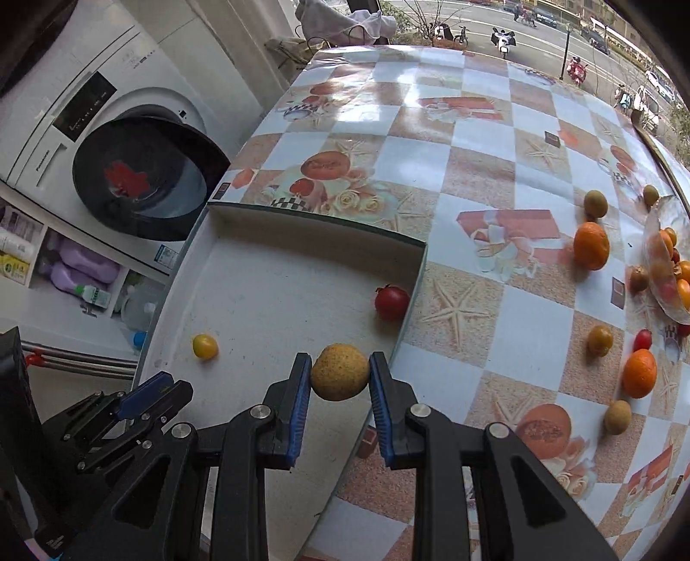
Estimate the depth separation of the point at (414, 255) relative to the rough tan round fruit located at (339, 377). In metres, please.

0.064 meters

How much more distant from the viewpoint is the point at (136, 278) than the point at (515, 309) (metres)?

0.617 meters

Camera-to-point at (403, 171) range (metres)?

0.215 meters

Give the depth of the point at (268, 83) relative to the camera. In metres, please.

0.752 meters

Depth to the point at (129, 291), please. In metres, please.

0.736 meters

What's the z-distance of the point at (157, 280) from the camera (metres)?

0.839 meters

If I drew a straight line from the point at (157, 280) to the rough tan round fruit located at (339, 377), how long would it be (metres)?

1.010 meters

